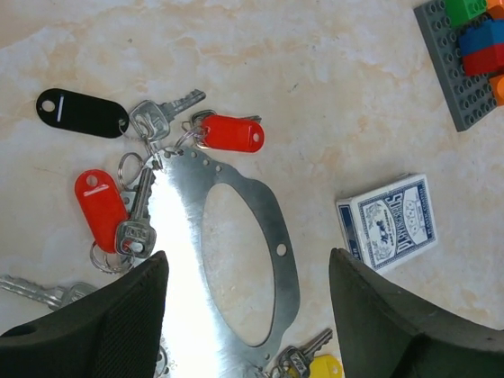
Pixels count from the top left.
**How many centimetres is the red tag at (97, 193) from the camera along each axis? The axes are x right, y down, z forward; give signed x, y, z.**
(-8.5, -0.7, 21.4)

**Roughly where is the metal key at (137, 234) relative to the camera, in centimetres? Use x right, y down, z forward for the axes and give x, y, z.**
(-6.7, 1.6, 22.7)

